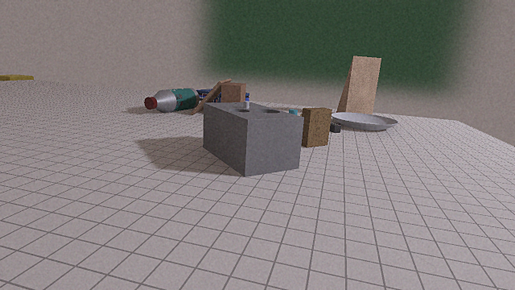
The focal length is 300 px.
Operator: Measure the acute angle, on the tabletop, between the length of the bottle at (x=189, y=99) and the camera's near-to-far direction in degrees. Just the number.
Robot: 25
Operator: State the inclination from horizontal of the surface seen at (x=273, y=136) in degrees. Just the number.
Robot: 90
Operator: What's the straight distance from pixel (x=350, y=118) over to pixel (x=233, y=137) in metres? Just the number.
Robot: 0.523
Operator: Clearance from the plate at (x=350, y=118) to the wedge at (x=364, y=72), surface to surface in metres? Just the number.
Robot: 0.024
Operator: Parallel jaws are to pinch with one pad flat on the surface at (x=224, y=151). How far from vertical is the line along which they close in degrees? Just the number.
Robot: 90
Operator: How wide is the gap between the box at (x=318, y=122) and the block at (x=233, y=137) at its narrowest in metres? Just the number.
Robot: 0.083
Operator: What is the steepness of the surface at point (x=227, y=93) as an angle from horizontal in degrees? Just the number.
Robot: 90
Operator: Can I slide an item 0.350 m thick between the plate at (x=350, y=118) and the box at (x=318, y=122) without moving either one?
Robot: no
